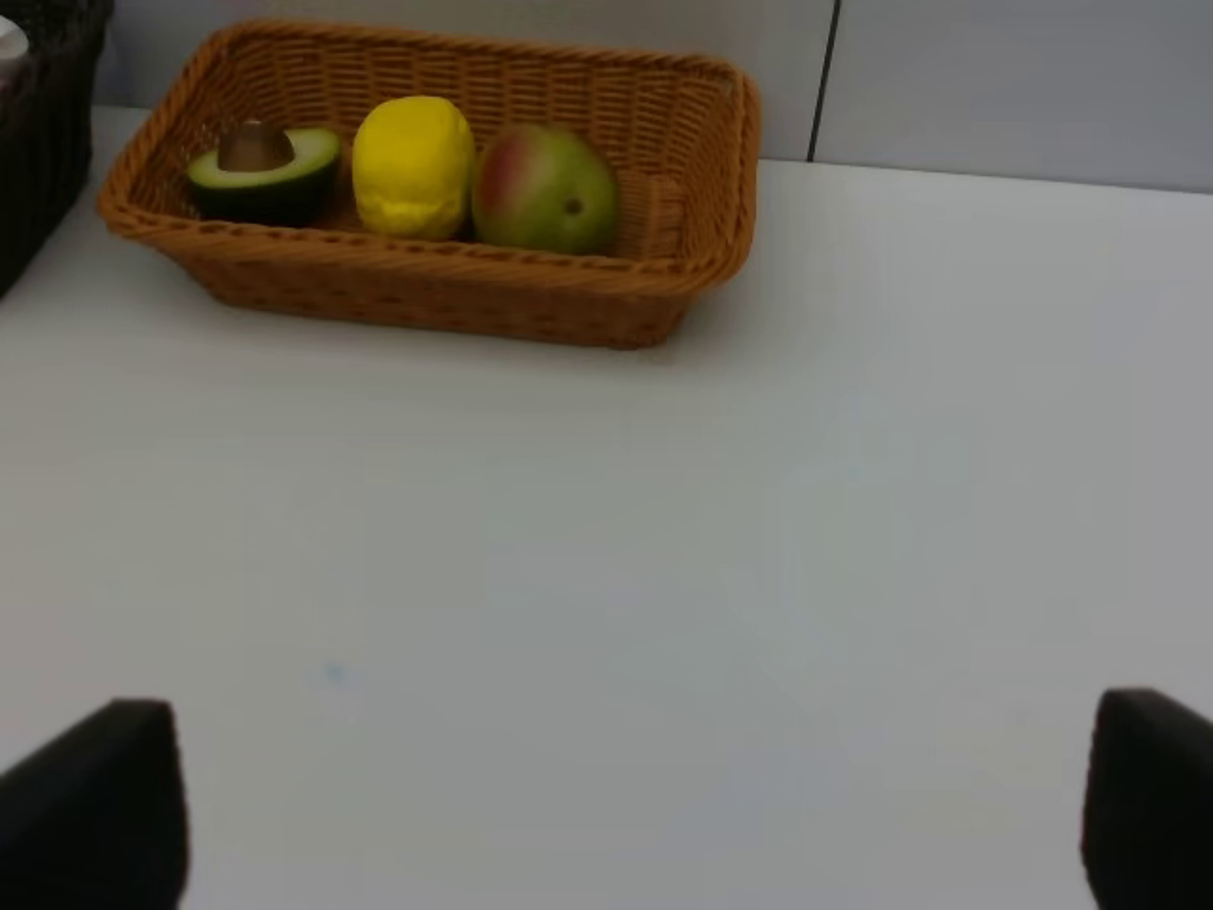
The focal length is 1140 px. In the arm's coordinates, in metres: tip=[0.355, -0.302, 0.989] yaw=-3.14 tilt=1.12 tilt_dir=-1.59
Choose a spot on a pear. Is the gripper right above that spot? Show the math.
Pear: pixel (544, 194)
Spot straight below the gripper: below the picture
Error right in the picture ≈ -0.019 m
Error up in the picture ≈ 0.358 m
Picture right, in the arm's axes = (cos(yaw), sin(yaw)) = (cos(-3.14), sin(-3.14)) = (-1.000, -0.002)
Picture up, in the arm's axes = (-sin(yaw), cos(yaw)) = (0.002, -1.000)
Move = error right · picture right + error up · picture up = -0.019 · (-1.000, -0.002) + 0.358 · (0.002, -1.000) = (0.020, -0.358) m
New position = tip + move = (0.355, -0.302) + (0.020, -0.358) = (0.375, -0.660) m
Distance to move = √(0.020² + (-0.358)²) = 0.359 m
Lined up (within 0.02 m)? 0.359 ≥ 0.02, so no
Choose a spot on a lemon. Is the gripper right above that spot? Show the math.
Lemon: pixel (414, 150)
Spot straight below the gripper: below the picture
Error right in the picture ≈ -0.078 m
Error up in the picture ≈ 0.390 m
Picture right, in the arm's axes = (cos(yaw), sin(yaw)) = (cos(-3.14), sin(-3.14)) = (-1.000, -0.002)
Picture up, in the arm's axes = (-sin(yaw), cos(yaw)) = (0.002, -1.000)
Move = error right · picture right + error up · picture up = -0.078 · (-1.000, -0.002) + 0.390 · (0.002, -1.000) = (0.079, -0.390) m
New position = tip + move = (0.355, -0.302) + (0.079, -0.390) = (0.434, -0.692) m
Distance to move = √(0.079² + (-0.390)²) = 0.398 m
Lined up (within 0.02 m)? 0.398 ≥ 0.02, so no
